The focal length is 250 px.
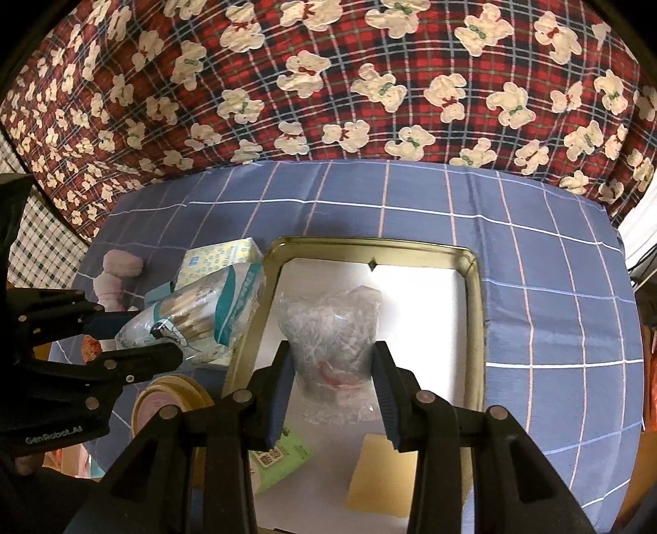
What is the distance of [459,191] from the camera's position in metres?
0.30

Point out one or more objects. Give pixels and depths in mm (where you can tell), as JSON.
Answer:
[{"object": "clear bag", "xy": [331, 325]}, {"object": "yellow sponge", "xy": [380, 477], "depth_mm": 134}, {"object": "gold-rimmed tray", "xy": [476, 312], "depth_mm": 188}]

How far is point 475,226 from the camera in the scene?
270 millimetres

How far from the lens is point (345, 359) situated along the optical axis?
0.11 m

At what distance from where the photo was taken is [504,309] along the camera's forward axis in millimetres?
217

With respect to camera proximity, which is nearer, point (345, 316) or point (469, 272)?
point (345, 316)

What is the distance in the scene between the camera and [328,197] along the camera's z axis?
0.33 meters

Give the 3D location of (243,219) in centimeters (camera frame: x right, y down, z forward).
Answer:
(-12.7, -9.1, 33.9)

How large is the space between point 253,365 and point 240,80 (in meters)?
0.36

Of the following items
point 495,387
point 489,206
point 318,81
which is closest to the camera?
point 495,387

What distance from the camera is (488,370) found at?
0.633ft

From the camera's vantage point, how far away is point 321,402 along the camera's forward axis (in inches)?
4.54

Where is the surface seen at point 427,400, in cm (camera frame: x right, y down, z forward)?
(3.2, 3.9, 7.3)

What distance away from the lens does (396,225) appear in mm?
290

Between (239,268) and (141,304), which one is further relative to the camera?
(141,304)

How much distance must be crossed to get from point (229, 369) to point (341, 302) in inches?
5.11

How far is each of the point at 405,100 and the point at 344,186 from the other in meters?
0.15

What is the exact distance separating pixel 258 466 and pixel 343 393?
0.10 meters
